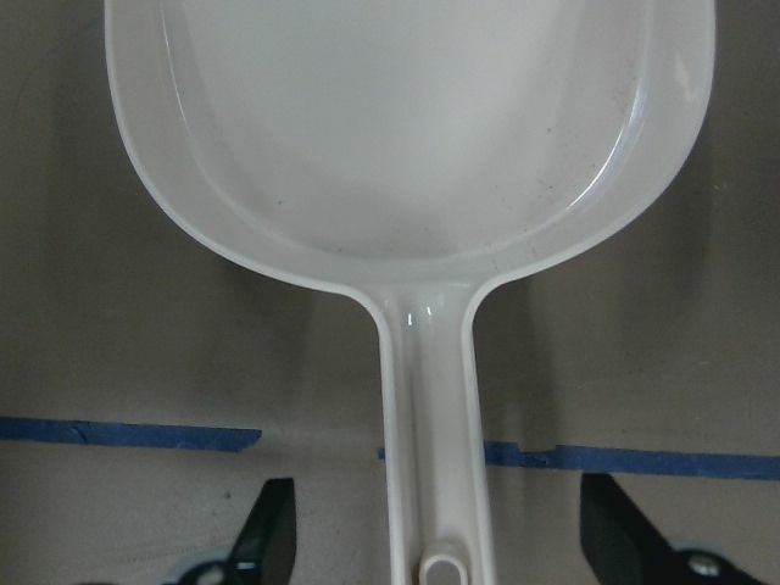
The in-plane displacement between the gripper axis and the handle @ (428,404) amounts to 0.001 m left and 0.022 m up.
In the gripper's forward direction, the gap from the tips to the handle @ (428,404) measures 0.015 m.
